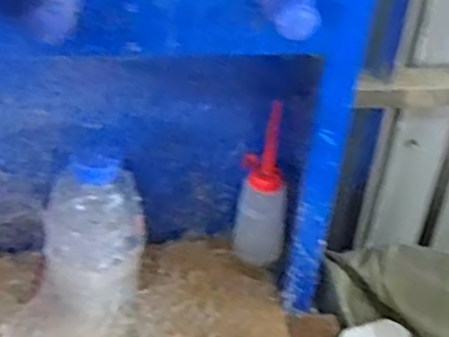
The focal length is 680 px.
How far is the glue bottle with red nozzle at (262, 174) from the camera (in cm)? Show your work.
Edge pixels: (276, 100), (262, 268)
Actual size ≈ 17.1 cm
Size in pixels = √((276 − 262)² + (268 − 100)²) = 169 px
Distance from the camera = focal length × actual size / size in pixels = 680 × 17.1 / 169 = 68.8 cm
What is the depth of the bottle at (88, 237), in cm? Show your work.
Edge pixels: (94, 153), (94, 321)
Actual size ≈ 15.4 cm
Size in pixels = 321 − 153 = 168 px
Distance from the camera = focal length × actual size / size in pixels = 680 × 15.4 / 168 = 62.3 cm
